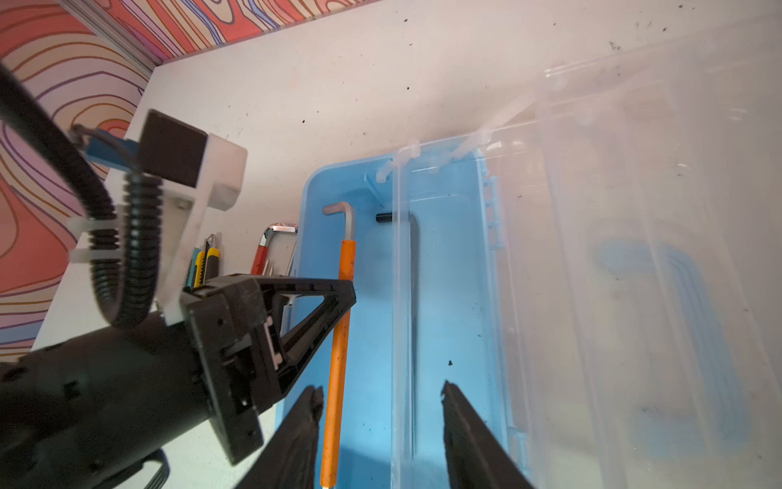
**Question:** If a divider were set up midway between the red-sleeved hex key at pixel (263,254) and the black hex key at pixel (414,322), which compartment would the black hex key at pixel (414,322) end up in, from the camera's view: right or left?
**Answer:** Right

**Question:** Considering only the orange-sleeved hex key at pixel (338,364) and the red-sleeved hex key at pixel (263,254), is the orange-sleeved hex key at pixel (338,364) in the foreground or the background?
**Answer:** The foreground

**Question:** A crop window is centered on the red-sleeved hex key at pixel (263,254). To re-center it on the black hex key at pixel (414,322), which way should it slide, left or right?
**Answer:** Right

